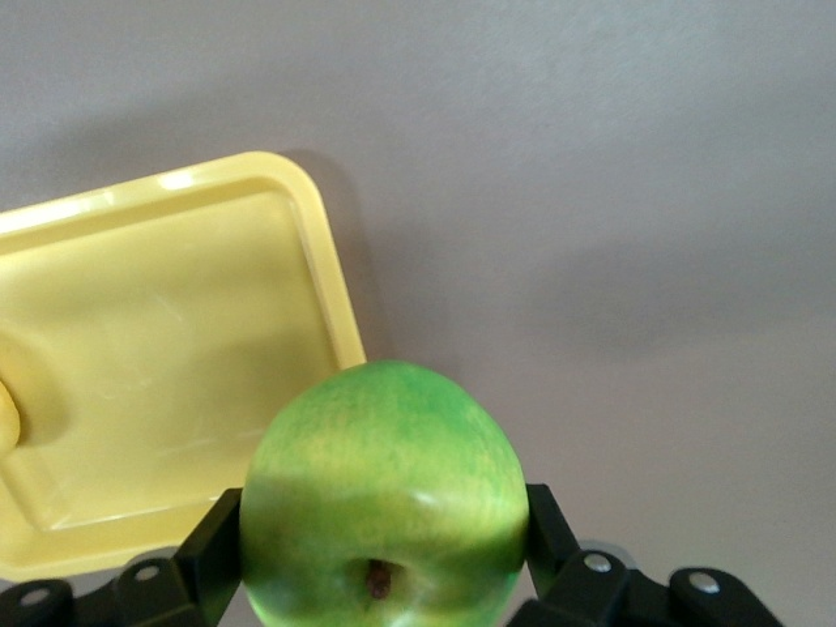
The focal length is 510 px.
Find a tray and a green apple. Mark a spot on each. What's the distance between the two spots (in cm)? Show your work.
Tray: at (175, 303), depth ≈ 33.9 cm
Green apple: at (384, 502), depth ≈ 11.3 cm
Gap in the image plane ≈ 16.5 cm
Depth gap = 33.9 - 11.3 = 22.6 cm
Total distance = √(gap in the image plane² + depth gap²) = √(16.5² + 22.6²) = 28.0 cm
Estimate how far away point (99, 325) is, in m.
0.344
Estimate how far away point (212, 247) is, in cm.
32.6
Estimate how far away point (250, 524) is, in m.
0.125
